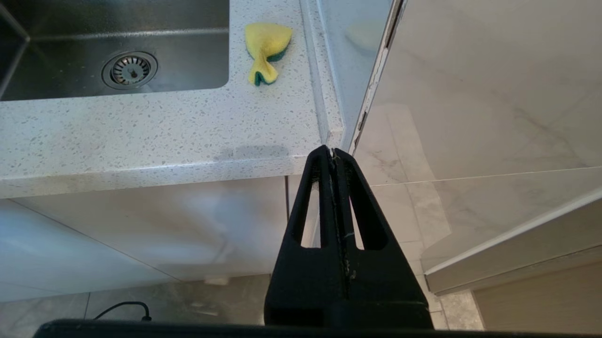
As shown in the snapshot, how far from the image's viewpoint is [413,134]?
0.924 feet

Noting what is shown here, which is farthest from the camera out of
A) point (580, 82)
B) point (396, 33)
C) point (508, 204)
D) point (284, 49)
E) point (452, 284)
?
point (452, 284)

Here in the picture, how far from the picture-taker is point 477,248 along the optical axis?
2.506ft

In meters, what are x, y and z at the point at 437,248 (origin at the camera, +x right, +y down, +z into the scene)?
(0.326, 0.194, 0.739)

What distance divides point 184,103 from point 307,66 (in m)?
0.146

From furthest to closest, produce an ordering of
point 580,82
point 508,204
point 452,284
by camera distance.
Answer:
1. point 452,284
2. point 508,204
3. point 580,82

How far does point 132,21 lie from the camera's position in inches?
26.68

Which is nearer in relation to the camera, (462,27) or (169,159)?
(462,27)

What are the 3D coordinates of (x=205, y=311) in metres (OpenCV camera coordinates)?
(-0.344, 0.500, 1.055)

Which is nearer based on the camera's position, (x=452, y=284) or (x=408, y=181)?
(x=408, y=181)

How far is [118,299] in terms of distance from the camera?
1067 millimetres

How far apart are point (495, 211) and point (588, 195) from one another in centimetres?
13.4

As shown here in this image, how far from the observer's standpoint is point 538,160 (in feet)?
1.167

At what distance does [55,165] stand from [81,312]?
1066 mm

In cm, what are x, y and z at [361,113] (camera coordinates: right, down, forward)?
(4.6, -4.4, 24.2)

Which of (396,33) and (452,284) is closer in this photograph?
(396,33)

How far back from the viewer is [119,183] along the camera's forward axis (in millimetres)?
291

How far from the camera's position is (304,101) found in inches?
13.03

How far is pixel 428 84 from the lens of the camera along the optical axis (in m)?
0.224

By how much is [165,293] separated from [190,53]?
0.843 m

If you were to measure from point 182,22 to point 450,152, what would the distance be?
2.141 ft

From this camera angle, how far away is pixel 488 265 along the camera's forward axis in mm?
755

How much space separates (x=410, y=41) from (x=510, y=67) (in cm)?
8.7
